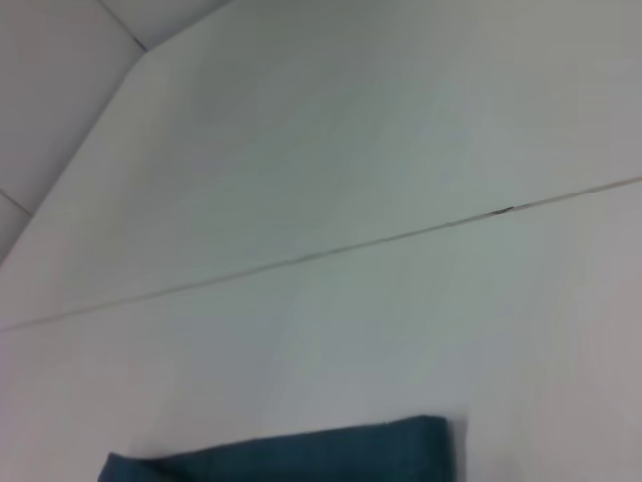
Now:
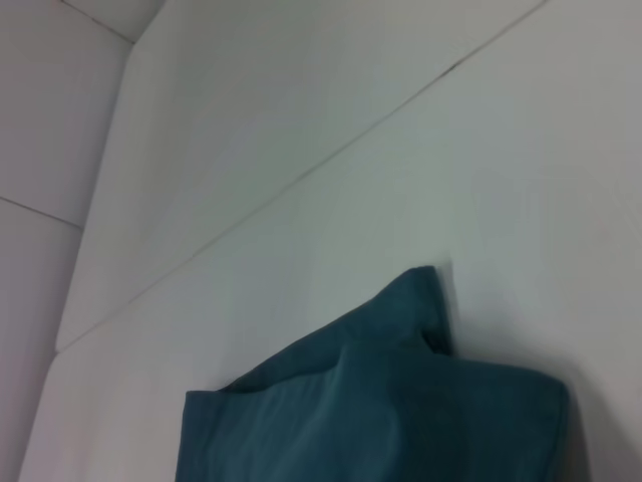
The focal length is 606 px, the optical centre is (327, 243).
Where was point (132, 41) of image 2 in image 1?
[145, 48]
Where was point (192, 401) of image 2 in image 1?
[114, 465]
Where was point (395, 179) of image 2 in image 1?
[416, 301]
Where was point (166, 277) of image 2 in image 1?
[115, 307]
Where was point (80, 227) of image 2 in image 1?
[27, 214]
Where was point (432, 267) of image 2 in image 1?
[444, 419]
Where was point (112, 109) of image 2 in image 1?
[102, 106]
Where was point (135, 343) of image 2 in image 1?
[57, 368]
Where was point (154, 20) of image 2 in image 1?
[175, 36]
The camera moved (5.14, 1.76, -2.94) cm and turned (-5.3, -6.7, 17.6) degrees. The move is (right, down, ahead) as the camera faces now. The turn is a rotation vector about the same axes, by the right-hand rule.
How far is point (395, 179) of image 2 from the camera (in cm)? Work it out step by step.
Match in image 1: (416, 301)
Lens distortion: small
With the camera's turn undone = (416, 301) rotated by (5.3, 6.7, -17.6) degrees = (494, 205)
Shift in x = 494 − 395 = 99 px
Pixels from centre = 494 − 327 = 167 px
Depth = (focal length × move right − pixels from centre × move ahead) / shift = (606 × 5.14 − 167 × (-2.94)) / 99 = (3114.84 − (-490.98)) / 99 = 3605.82 / 99 = 36.4 cm
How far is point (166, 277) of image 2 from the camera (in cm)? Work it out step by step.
Match in image 1: (115, 307)
Lens distortion: small
With the camera's turn undone = (115, 307) rotated by (5.3, 6.7, -17.6) degrees = (212, 298)
Shift in x = 212 − 166 = 46 px
Pixels from centre = 212 − 327 = -115 px
Depth = (focal length × move right − pixels from centre × move ahead) / shift = (606 × 5.14 − (-115) × (-2.94)) / 46 = (3114.84 − 338.1) / 46 = 2776.74 / 46 = 60.4 cm
